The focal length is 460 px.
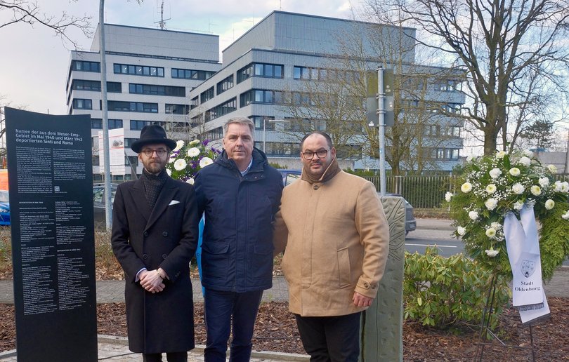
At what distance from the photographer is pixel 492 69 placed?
1881 centimetres

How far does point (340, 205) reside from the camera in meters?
3.02

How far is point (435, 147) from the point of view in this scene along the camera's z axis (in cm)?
2505

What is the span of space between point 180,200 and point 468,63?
18.6 meters

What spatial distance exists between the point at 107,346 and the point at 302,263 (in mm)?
2784

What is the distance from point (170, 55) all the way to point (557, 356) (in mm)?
72257

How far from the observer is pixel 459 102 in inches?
1631

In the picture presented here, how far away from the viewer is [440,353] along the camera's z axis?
4352 millimetres

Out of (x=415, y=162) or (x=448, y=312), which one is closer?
(x=448, y=312)

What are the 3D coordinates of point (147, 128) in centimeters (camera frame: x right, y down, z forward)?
(-101, -39, 339)

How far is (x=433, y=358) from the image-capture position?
4.25 m

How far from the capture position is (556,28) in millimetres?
17703

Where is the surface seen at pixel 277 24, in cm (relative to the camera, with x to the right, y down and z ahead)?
(-70, -1645, 4844)

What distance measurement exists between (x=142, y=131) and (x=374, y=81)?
17.7 feet

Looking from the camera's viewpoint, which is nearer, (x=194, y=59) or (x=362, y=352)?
(x=362, y=352)

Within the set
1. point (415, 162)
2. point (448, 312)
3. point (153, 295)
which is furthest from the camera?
point (415, 162)

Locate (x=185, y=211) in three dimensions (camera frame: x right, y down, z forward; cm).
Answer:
(-72, 22, 336)

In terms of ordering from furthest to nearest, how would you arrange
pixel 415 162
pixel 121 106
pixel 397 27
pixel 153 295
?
pixel 121 106
pixel 415 162
pixel 397 27
pixel 153 295

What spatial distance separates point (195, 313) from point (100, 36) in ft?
27.2

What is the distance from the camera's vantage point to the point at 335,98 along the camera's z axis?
24.2m

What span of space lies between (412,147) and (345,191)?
74.0 feet

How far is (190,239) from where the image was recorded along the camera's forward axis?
3.33 meters

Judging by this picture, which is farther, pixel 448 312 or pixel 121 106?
pixel 121 106
